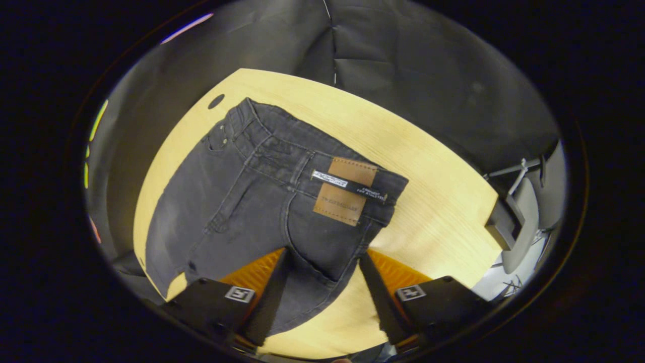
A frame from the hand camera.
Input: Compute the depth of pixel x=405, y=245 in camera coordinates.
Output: about 12.7 cm
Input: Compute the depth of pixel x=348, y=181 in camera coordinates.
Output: about 14.7 cm
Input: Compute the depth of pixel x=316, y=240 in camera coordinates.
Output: about 14.1 cm
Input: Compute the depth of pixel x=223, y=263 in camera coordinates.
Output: about 14.6 cm
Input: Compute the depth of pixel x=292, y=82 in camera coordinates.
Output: about 21.9 cm
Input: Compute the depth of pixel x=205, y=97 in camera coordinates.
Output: about 31.6 cm
